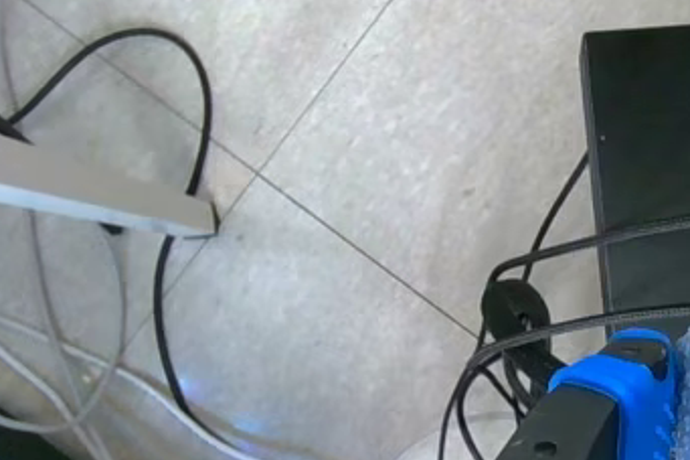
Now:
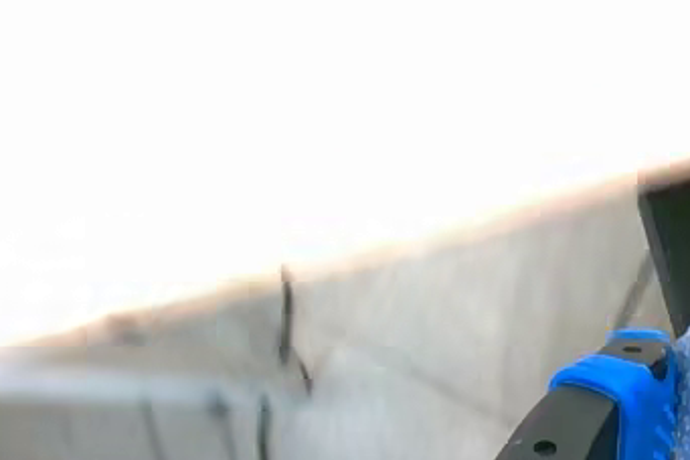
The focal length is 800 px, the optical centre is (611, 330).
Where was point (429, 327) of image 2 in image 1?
[361, 184]
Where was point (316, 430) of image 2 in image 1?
[221, 274]
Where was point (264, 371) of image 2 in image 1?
[170, 196]
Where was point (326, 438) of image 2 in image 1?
[230, 284]
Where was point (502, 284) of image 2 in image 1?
[448, 152]
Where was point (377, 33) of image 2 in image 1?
out of view
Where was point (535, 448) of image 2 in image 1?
on the gripper
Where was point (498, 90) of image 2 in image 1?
out of view
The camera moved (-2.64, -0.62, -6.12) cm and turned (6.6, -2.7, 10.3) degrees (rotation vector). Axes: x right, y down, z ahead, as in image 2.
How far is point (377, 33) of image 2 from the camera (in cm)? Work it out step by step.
Match in image 1: out of view, so can't triangulate
Estimated depth ≈ 13.9 cm
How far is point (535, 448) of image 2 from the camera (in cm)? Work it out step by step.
Match in image 1: it moves with the camera, so can't triangulate
Estimated depth ≈ 9.1 cm
